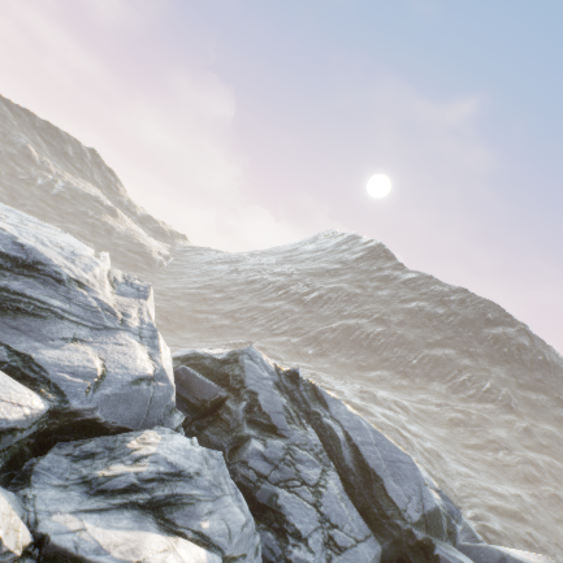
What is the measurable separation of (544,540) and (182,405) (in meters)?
40.9

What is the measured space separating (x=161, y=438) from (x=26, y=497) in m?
4.70

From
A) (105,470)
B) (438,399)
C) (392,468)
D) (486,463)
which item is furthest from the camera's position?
(438,399)

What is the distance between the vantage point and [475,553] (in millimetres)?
22145

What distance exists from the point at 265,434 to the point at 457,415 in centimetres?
5965

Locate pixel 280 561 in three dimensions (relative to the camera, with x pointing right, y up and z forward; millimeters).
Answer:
(-66, -9450, 13231)

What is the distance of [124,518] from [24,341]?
21.0ft

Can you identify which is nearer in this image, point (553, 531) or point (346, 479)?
point (346, 479)

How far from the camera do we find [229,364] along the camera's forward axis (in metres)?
21.3

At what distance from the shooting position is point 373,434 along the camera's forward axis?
20.7m

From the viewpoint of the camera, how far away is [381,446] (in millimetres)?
20324

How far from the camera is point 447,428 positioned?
6334 cm

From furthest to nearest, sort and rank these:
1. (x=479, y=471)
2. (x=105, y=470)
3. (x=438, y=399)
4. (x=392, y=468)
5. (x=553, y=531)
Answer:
(x=438, y=399)
(x=479, y=471)
(x=553, y=531)
(x=392, y=468)
(x=105, y=470)

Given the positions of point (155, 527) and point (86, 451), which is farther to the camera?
point (86, 451)

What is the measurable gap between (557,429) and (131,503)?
85997mm

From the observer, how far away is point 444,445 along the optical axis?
56.4 metres

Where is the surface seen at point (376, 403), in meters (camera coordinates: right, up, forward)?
(12.92, -17.37, 57.90)

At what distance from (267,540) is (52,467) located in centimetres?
758

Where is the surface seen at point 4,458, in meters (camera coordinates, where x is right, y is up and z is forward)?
(-7.18, -4.62, 9.77)

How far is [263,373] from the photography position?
20409 mm

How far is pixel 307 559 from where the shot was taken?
13.4m

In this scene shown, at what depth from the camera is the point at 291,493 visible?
50.1 feet

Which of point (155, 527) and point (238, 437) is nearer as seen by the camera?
point (155, 527)
